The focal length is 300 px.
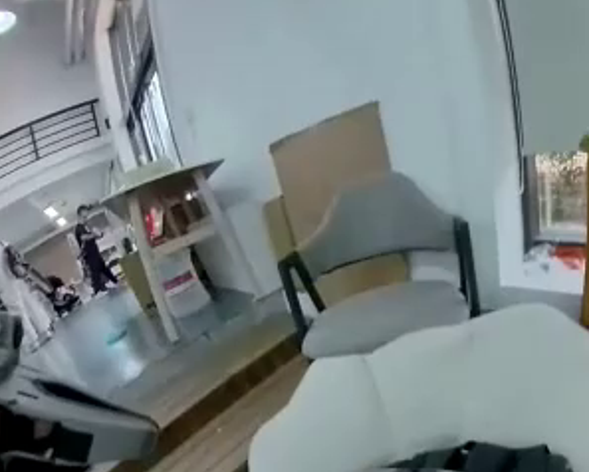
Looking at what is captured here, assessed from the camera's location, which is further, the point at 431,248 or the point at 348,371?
the point at 431,248

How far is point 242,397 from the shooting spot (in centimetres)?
119.9

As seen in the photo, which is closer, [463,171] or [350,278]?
[463,171]

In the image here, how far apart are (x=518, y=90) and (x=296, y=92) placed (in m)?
0.849

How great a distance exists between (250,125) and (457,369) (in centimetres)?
153.2

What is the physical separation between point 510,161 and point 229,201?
1685mm

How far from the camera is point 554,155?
30.34 inches

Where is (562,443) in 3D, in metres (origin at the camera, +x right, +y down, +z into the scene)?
(0.400, 0.311, 0.258)

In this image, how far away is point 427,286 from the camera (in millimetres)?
807

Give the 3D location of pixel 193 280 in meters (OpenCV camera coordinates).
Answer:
(-0.656, 0.263, 2.022)

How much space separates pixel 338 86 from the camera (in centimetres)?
110.6

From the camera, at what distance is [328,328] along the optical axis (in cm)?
75.5

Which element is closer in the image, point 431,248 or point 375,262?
point 431,248

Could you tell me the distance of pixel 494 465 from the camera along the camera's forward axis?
276mm

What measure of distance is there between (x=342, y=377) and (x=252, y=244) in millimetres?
1166

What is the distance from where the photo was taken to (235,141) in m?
1.831

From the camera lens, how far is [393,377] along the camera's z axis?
1.786 feet
